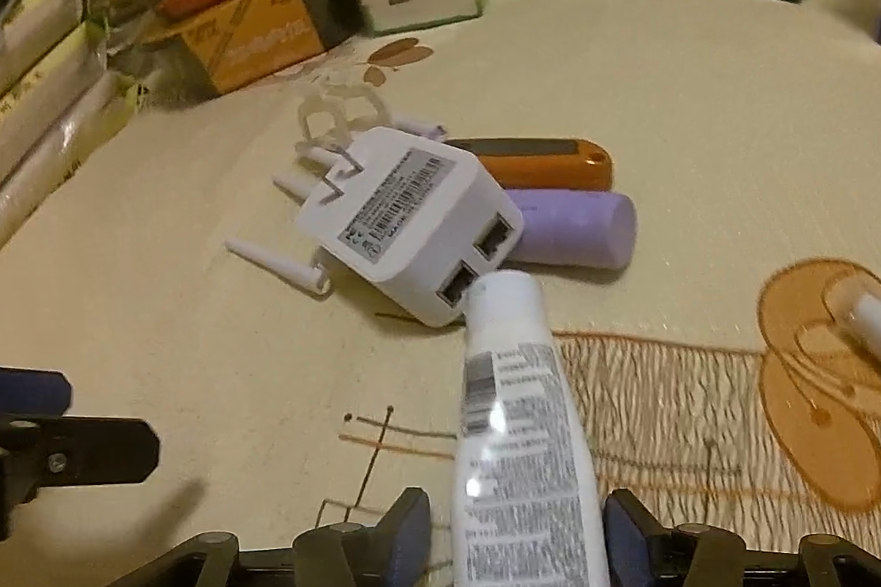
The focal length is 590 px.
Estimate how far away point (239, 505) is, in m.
0.18
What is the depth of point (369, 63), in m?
0.40
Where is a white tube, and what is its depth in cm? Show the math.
Position in the image: (523, 486)
Edge pixels: (455, 471), (593, 466)
Span in the image = √((593 − 455)² + (471 − 466)²) = 138 px
True span ≈ 3.1 cm
Distance = focal length × true span ÷ span in the image = 590 × 3.1 ÷ 138 = 13.3 cm
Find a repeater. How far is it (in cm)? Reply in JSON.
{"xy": [408, 221], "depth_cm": 19.6}
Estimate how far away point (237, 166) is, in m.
0.33
